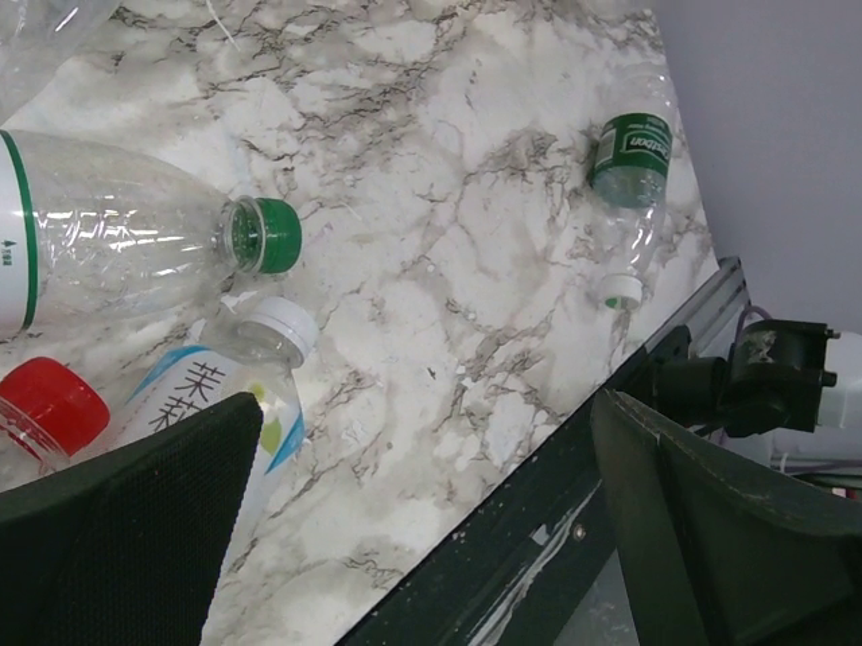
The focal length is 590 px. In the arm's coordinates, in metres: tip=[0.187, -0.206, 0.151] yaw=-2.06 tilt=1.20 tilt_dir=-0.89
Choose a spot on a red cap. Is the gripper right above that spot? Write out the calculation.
Red cap: at (41, 386)
Going straight down, the gripper lands at: (190, 411)
Gap right in the picture ≈ -0.062 m
Gap up in the picture ≈ 0.006 m
Picture right, in the arm's axes = (cos(yaw), sin(yaw)) = (cos(-2.06), sin(-2.06)) = (-0.470, -0.883)
Picture up, in the arm's axes = (-sin(yaw), cos(yaw)) = (0.883, -0.470)
Move = gap right × picture right + gap up × picture up = -0.062 × (-0.470, -0.883) + 0.006 × (0.883, -0.470) = (0.034, 0.052) m
Goal = tip + move = (0.187, -0.206) + (0.034, 0.052) = (0.221, -0.154) m
Distance to move = √(0.034² + 0.052²) = 0.062 m
Lined up (within 0.02 m)? 0.062 ≥ 0.02, so no
